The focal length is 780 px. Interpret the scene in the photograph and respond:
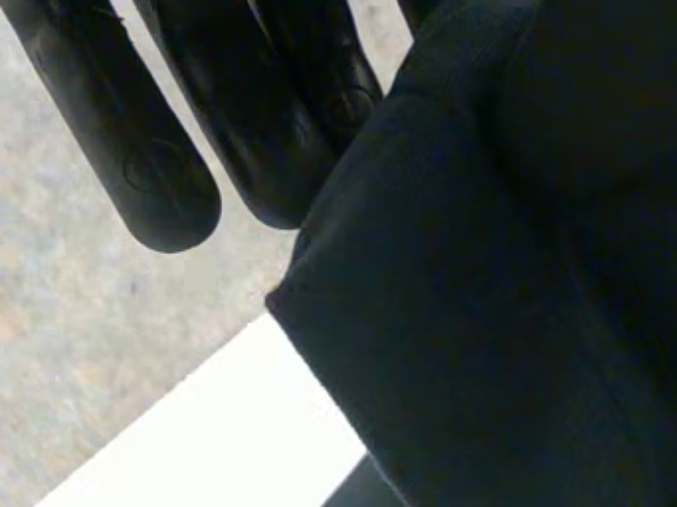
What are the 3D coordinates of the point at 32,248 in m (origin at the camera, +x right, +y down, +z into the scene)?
(-0.262, -0.005, 0.678)

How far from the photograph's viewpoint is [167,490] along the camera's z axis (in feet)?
2.017

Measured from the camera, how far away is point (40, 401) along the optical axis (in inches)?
27.42

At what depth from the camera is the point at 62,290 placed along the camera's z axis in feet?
2.266

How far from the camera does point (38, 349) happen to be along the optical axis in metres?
0.690

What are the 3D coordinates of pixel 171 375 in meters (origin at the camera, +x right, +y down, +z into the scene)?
(-0.154, 0.113, 0.732)

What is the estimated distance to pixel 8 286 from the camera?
675mm

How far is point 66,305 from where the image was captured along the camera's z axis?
27.31 inches

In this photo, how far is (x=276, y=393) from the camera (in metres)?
0.635

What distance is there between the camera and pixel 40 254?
2.233ft

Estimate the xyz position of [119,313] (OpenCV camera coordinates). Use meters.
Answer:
(-0.196, 0.054, 0.710)

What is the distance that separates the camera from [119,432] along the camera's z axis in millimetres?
722
